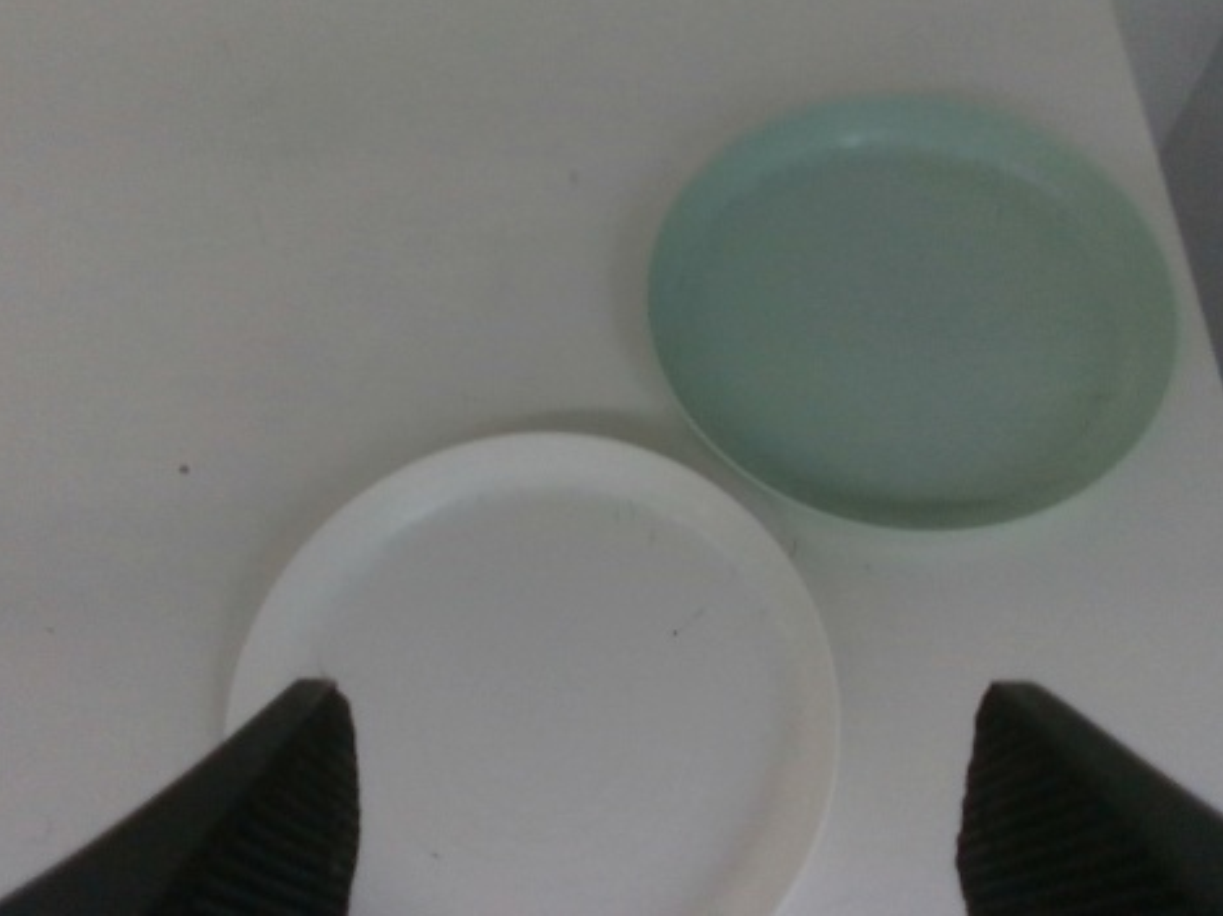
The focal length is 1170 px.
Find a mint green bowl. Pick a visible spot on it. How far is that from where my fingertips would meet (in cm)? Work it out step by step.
Where the fingertips would meet: at (654, 770), depth ≈ 11.9 cm
Mint green bowl: at (914, 313), depth ≈ 43.4 cm
Ahead = object depth - fingertip depth = 43.4 - 11.9 = 31.5 cm
Right of the fingertips ≈ 11.5 cm
Down from the fingertips ≈ -8.4 cm
Straight-line distance = sqrt(ahead^2 + right^2 + down^2) = sqrt(31.5^2 + 11.5^2 + (-8.4)^2) = 34.6 cm
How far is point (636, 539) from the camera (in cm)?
39.6
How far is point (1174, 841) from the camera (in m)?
0.09
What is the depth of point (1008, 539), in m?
0.39
